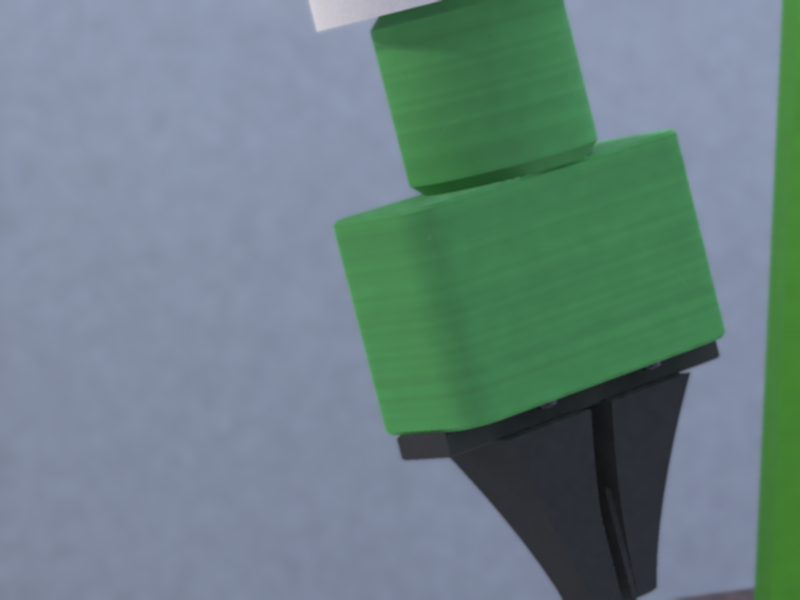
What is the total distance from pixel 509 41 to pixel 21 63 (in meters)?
3.175

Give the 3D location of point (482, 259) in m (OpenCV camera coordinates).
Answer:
(0.019, -0.009, 0.718)

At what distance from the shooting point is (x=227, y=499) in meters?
4.113

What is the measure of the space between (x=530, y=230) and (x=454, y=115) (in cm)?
3.2

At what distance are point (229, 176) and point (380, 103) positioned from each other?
25.5cm

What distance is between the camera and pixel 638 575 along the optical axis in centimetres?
75.7

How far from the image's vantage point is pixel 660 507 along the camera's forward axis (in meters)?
0.761

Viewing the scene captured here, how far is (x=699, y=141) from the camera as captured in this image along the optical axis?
14.847 ft

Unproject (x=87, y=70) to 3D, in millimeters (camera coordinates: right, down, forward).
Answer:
(-390, -287, 3909)

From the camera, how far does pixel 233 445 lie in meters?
4.108

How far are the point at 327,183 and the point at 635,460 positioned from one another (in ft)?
11.157

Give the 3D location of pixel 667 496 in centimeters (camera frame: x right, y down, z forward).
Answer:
(39.1, 28.7, 457.3)

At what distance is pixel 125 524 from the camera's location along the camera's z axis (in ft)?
13.202

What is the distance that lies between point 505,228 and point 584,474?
65 mm

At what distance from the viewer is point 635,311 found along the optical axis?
0.745 m

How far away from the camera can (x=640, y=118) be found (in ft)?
14.612

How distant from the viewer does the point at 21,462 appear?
12.866 ft
